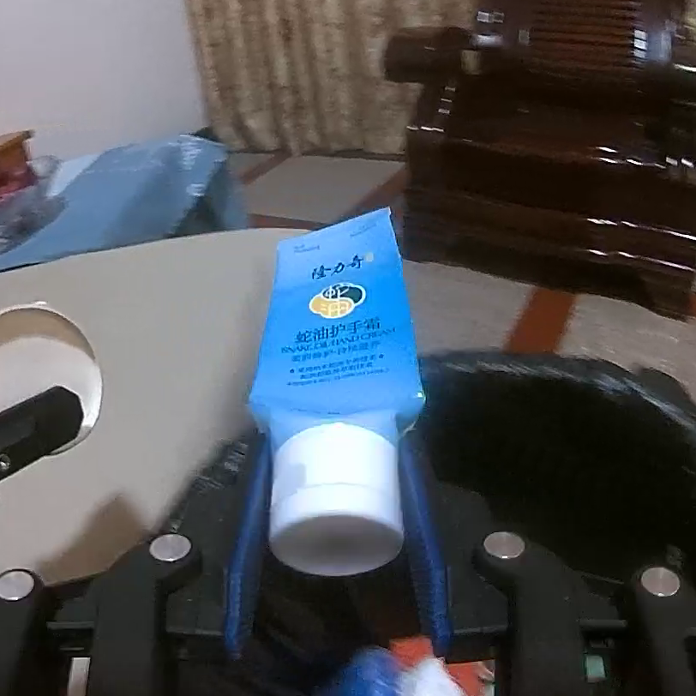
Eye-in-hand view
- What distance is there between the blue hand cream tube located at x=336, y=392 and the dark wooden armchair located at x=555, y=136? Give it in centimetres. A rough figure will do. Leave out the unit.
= 127
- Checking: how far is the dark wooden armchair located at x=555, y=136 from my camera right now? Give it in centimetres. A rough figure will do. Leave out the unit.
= 118
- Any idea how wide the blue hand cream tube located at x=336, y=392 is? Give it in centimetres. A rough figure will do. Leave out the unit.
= 4
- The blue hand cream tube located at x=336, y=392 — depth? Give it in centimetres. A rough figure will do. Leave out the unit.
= 13
